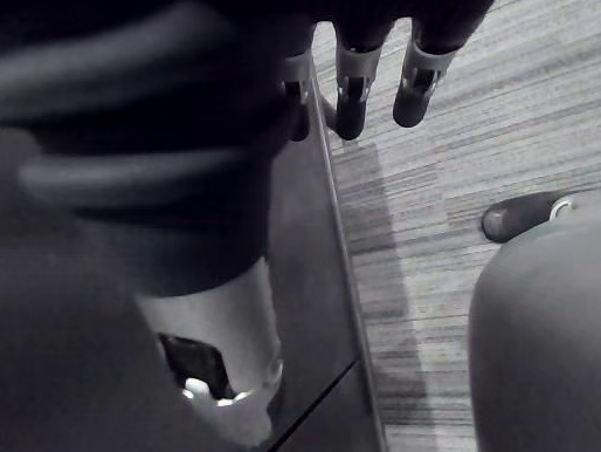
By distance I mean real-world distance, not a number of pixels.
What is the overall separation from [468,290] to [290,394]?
42.0 centimetres

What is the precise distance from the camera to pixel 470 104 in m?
0.56

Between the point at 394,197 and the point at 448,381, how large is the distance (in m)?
0.31

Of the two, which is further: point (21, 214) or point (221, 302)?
point (21, 214)

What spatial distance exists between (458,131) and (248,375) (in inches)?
22.98

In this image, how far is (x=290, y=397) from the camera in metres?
0.23

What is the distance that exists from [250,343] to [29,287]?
0.08 metres

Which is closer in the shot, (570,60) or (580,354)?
(580,354)

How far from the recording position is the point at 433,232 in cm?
57.9

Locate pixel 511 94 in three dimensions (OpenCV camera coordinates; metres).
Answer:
(0.317, -0.198, 0.529)

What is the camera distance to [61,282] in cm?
11.5

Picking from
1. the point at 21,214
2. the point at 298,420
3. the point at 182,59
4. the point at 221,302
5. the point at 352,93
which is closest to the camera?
the point at 182,59

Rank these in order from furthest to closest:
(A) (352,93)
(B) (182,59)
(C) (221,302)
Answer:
1. (A) (352,93)
2. (C) (221,302)
3. (B) (182,59)

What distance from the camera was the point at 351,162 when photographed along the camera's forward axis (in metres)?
0.65

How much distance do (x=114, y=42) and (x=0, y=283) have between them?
0.10m

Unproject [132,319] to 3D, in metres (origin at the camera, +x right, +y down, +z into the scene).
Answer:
(-0.065, 0.036, 0.136)

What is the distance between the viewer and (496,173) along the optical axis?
0.54 metres

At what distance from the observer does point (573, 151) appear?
0.49 metres

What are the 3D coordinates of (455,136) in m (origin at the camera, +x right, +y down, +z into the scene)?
(0.249, -0.144, 0.566)

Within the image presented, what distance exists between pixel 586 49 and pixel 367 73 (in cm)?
53.5

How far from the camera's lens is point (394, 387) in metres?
0.60

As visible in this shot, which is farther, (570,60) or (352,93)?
(570,60)

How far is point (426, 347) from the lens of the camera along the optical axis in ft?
1.90
